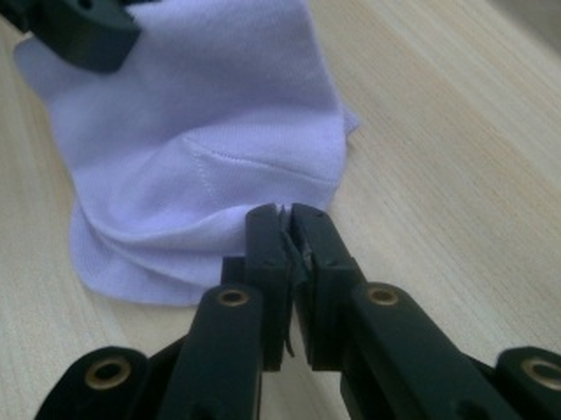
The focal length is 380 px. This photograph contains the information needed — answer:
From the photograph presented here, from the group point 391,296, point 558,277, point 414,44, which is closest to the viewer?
point 391,296

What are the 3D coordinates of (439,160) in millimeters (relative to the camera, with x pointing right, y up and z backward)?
(54, 17, -136)

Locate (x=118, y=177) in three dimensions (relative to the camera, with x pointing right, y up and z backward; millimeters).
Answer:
(-42, 8, -95)

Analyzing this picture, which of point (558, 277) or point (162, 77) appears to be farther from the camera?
point (558, 277)

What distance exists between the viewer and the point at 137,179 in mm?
95

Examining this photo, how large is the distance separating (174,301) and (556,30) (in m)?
0.17

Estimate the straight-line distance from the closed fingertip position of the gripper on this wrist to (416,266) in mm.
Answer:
45

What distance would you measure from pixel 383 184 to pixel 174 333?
8.2cm

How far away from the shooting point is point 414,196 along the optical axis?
0.13 m

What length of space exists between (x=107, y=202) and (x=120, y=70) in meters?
0.03

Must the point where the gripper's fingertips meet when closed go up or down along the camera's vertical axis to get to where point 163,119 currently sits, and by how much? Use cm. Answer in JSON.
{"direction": "up", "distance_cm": 2.9}

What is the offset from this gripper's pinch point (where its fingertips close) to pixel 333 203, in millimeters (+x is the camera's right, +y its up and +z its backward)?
(18, 9, -17)

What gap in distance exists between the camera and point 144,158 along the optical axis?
0.314 feet

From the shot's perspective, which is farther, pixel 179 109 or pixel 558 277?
pixel 558 277

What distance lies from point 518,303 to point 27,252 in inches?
6.17

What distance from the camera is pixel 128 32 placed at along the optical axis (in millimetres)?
84

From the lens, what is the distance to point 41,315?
11.5cm

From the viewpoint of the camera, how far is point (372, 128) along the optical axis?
0.464ft

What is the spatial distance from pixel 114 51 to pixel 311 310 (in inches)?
2.89

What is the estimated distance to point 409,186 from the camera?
13.2 centimetres

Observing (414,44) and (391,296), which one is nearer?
(391,296)

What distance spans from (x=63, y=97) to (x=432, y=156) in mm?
118

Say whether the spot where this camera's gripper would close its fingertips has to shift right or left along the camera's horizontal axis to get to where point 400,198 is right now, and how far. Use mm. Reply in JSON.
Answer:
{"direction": "right", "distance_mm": 40}

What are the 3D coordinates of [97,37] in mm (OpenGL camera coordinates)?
(-41, 38, -81)

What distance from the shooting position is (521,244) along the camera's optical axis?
0.12 m

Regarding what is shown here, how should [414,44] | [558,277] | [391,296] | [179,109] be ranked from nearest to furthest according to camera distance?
[391,296], [179,109], [558,277], [414,44]

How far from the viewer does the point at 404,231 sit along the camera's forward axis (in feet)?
0.41
